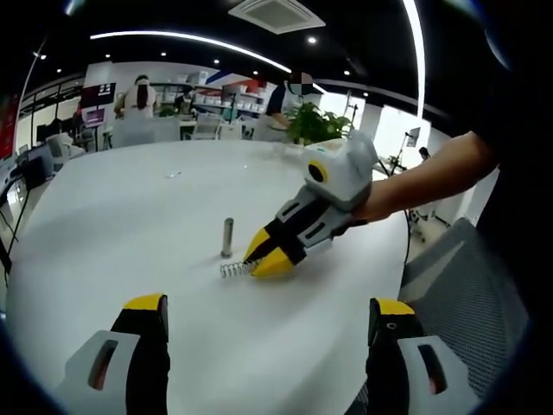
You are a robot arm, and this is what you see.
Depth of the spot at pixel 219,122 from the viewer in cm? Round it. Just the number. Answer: 268
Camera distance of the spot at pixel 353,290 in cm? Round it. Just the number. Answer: 22
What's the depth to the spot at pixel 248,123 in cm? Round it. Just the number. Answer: 423
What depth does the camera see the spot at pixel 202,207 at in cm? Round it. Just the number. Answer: 34
